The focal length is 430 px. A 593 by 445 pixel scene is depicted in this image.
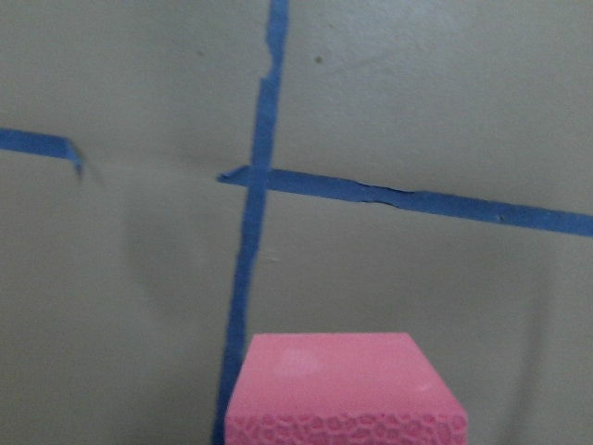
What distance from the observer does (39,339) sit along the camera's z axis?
0.661 ft

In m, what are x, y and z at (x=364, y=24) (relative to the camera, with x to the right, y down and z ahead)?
(0.031, -0.090, 0.197)

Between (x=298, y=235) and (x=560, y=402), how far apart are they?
0.145 metres

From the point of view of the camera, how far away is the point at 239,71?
19.8 cm

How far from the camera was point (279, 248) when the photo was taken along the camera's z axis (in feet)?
0.654

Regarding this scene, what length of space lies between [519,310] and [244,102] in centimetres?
16.0

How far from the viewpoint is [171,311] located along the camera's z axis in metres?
0.201

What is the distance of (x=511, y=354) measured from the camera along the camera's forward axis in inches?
7.84

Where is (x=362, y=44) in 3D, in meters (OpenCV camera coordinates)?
(0.030, -0.081, 0.197)

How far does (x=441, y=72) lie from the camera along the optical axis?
0.197 m

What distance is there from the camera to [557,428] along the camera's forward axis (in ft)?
0.655

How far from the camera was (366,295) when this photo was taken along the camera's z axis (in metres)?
0.199

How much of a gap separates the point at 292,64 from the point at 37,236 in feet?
0.471

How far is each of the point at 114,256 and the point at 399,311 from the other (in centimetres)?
13.6

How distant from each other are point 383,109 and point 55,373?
0.197m

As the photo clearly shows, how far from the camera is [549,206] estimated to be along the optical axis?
19.8 centimetres

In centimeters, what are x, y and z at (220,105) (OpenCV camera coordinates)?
(-3.6, -5.4, 19.8)

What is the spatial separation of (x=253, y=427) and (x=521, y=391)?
140mm
